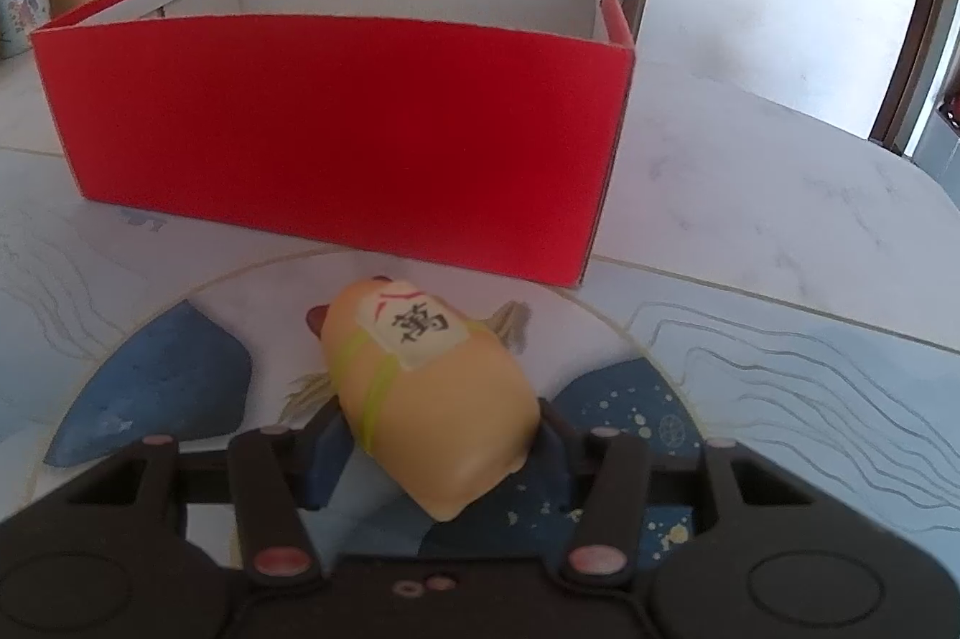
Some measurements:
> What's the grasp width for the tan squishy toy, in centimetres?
4.1
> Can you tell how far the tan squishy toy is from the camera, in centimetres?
11.3
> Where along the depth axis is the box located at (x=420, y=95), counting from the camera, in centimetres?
17.2
